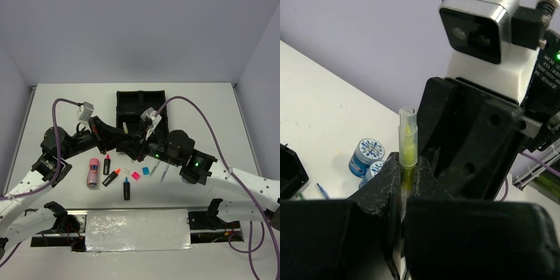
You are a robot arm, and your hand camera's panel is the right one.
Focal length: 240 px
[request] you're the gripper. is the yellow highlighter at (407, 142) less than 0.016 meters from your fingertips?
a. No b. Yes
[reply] a
